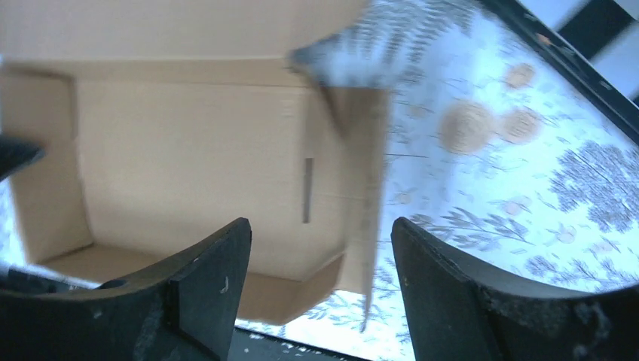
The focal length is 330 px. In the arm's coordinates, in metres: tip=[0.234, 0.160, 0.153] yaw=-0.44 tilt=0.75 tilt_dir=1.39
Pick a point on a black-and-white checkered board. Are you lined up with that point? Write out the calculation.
Black-and-white checkered board: at (595, 24)
Going straight down, the gripper lands at: (361, 179)
Gap right in the image ~ 0.162 m
Gap up in the image ~ 0.115 m
Image right, in the arm's axes = (cos(yaw), sin(yaw)) = (cos(-0.44), sin(-0.44)) = (0.905, -0.426)
Image up, in the arm's axes = (-sin(yaw), cos(yaw)) = (0.426, 0.905)
Move = gap right * image right + gap up * image up = 0.162 * (0.905, -0.426) + 0.115 * (0.426, 0.905) = (0.196, 0.035) m
Goal = tip + move = (0.234, 0.160) + (0.196, 0.035) = (0.430, 0.195) m
Length of the move = sqrt(0.196**2 + 0.035**2) = 0.199 m
Lined up (within 0.02 m)? 0.199 >= 0.02, so no
